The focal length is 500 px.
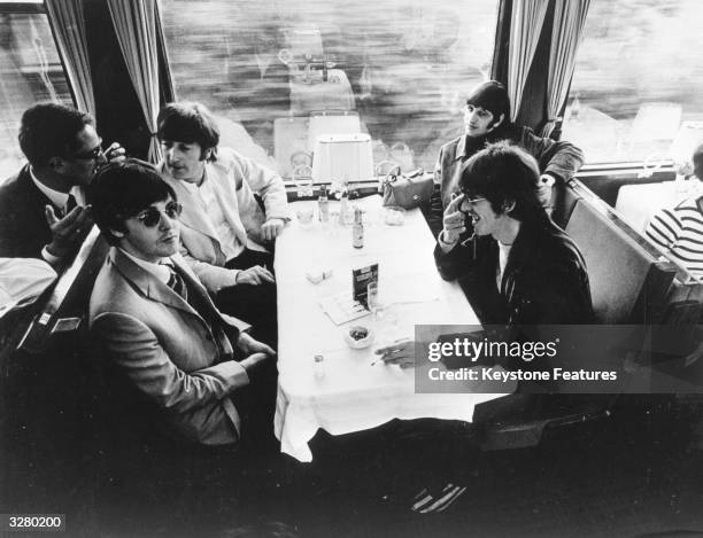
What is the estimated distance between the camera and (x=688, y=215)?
2.22m

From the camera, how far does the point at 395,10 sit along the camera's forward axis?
3023 mm

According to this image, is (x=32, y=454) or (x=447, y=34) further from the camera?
(x=447, y=34)

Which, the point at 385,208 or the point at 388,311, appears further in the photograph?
the point at 385,208

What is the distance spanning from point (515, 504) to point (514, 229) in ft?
3.83

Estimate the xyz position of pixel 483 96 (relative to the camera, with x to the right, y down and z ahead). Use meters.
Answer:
(0.73, -0.95, 2.79)

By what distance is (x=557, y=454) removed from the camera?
233 centimetres

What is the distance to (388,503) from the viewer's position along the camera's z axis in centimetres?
215

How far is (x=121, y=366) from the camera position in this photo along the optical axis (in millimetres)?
1683

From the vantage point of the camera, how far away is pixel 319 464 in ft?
7.29

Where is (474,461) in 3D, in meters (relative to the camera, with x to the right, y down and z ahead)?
(0.55, 0.87, 2.26)

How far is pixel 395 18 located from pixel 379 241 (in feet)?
4.77

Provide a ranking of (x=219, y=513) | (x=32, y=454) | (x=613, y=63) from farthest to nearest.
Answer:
(x=613, y=63) → (x=219, y=513) → (x=32, y=454)

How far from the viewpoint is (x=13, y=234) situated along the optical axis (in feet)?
7.34

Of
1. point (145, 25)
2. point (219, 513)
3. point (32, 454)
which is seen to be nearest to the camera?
point (32, 454)

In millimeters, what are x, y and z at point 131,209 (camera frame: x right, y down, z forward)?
(-776, -211, 1778)

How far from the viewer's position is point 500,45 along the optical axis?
3.15m

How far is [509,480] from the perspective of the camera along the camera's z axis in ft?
7.33

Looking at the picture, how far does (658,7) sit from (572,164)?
1.05 meters

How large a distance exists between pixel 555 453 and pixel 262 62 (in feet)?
8.88

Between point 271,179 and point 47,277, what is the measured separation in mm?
1360

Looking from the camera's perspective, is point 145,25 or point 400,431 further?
point 145,25

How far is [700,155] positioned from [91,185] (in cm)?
256
